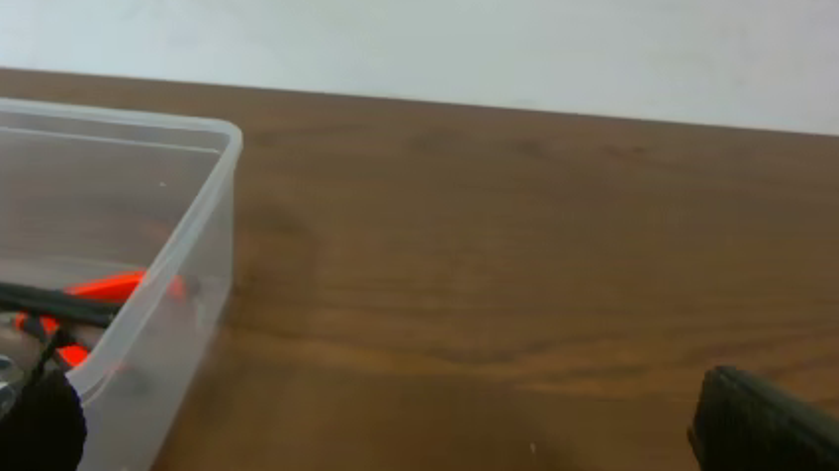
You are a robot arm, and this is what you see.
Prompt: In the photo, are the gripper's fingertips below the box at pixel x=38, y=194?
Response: yes

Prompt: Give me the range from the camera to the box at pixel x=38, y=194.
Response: approximately 0.355 metres

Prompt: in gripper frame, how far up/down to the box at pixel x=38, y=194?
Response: 0.081 metres down

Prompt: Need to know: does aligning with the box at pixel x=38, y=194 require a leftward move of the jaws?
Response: yes

